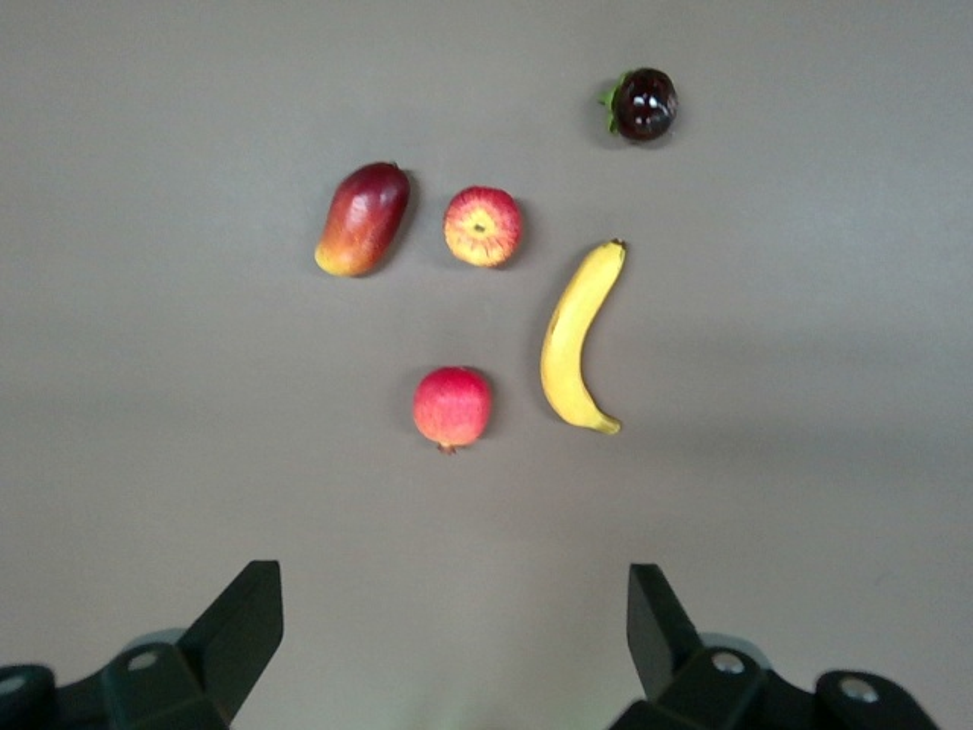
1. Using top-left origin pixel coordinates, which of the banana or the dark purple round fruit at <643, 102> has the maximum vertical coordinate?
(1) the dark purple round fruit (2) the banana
2
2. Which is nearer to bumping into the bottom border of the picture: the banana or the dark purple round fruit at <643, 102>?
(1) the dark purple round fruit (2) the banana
2
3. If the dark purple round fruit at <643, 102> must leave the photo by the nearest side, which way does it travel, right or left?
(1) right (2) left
1
